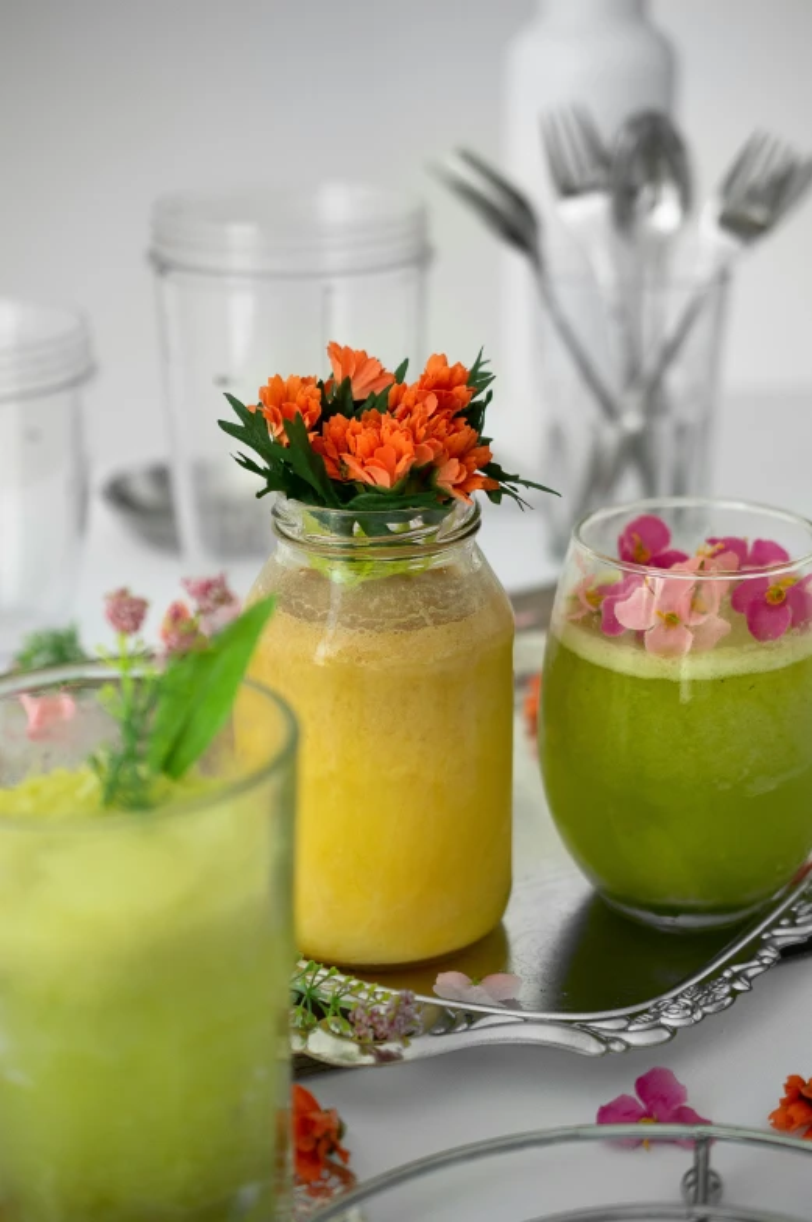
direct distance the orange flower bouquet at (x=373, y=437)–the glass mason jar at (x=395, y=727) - 0.091 m.
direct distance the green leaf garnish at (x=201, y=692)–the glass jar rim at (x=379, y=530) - 0.126 m.
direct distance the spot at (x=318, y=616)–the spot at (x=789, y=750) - 0.147 m.
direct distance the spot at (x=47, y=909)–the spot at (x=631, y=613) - 0.235 m.
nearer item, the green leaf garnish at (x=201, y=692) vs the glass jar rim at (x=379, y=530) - The green leaf garnish.
